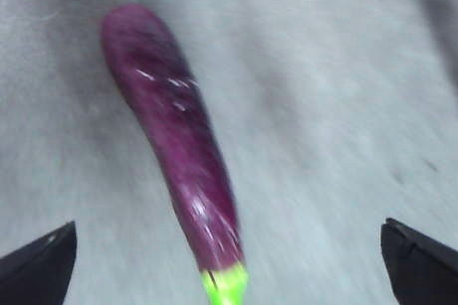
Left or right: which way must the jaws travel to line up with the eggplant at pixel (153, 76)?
Pretty sure it's left.
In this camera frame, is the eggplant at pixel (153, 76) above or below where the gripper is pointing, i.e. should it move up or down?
The gripper should go up.
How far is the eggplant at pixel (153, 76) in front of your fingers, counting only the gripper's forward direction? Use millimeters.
The eggplant at pixel (153, 76): 106 millimetres.
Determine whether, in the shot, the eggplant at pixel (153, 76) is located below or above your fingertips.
The eggplant at pixel (153, 76) appears above the fingertips in the shot.
